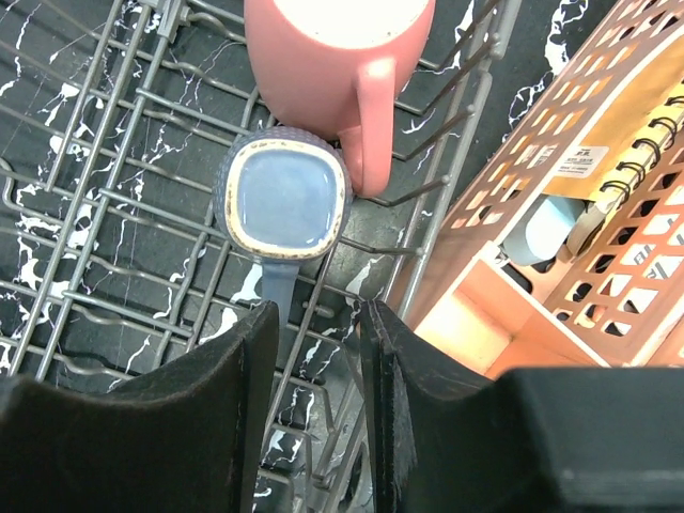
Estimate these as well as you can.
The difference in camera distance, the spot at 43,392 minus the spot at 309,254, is -120 millimeters.
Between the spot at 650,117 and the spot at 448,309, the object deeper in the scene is the spot at 448,309.
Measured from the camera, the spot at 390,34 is 137 millimeters away.
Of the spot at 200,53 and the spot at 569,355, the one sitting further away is the spot at 200,53.
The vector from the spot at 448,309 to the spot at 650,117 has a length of 138 millimeters.
